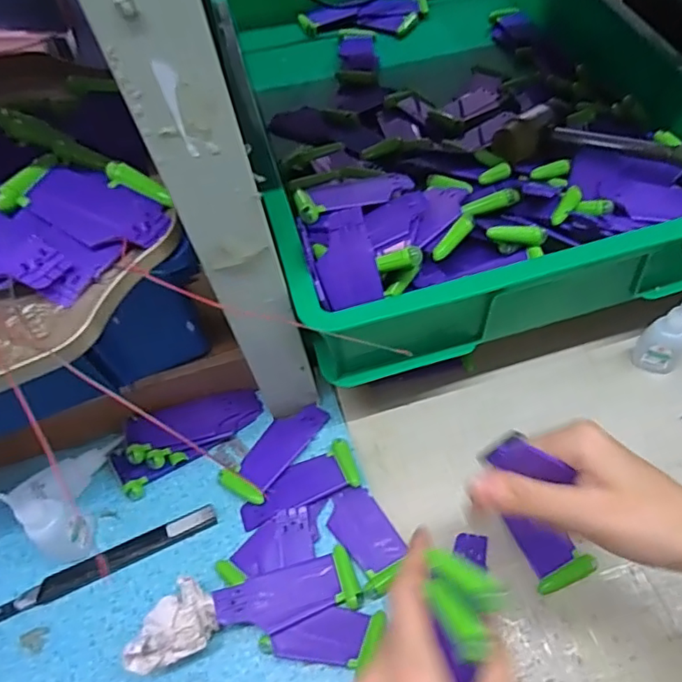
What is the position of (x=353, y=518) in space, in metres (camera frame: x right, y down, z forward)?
(0.010, 0.129, 0.397)

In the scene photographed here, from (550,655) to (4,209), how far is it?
16.27 inches

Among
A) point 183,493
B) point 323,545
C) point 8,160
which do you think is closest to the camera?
point 8,160

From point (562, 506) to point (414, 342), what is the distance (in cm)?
19.1

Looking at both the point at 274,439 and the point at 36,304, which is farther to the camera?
the point at 274,439

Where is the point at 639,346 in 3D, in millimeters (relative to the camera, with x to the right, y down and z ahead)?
(245, 5, 431)

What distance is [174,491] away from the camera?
43.3cm

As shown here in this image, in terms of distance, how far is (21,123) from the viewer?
14.28 inches

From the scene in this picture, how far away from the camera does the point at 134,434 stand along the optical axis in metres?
0.44

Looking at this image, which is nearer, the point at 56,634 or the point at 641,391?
the point at 56,634

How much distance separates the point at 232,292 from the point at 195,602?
0.20 m

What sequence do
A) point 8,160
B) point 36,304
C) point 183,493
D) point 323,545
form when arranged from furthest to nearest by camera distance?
1. point 183,493
2. point 323,545
3. point 8,160
4. point 36,304

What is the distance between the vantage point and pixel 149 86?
0.805 feet

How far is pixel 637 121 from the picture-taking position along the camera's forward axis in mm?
457

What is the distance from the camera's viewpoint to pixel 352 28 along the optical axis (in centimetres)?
65.8

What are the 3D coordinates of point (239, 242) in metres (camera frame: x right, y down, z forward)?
(-0.053, -0.052, 0.315)

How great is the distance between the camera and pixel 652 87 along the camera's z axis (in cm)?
46.9

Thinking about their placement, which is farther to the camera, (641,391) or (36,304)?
(641,391)

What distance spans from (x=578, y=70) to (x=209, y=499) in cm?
50.9

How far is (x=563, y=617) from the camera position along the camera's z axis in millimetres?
343

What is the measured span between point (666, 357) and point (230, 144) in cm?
35.7

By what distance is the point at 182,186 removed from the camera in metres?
0.28

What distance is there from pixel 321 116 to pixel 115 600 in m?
0.45
